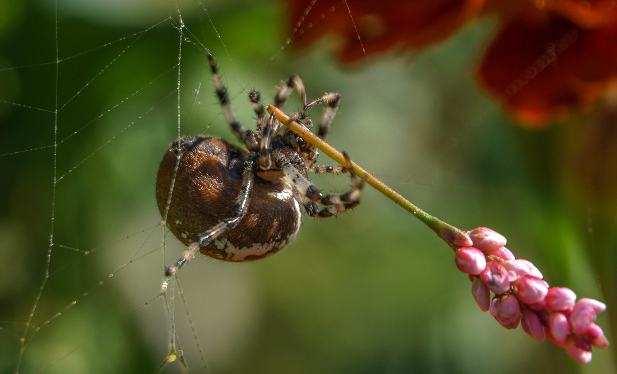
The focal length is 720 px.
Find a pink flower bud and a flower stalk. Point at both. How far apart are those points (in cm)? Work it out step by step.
Pink flower bud: at (486, 238), depth ≈ 5.6 cm
Flower stalk: at (498, 272), depth ≈ 5.5 cm
Gap in the image plane ≈ 0.3 cm
Depth gap = 5.6 - 5.5 = 0.1 cm
Straight-line distance = √(gap in the image plane² + depth gap²) = √(0.3² + 0.1²) = 0.3 cm
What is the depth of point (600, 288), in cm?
8.0
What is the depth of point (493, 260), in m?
0.06
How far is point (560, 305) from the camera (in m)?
0.05
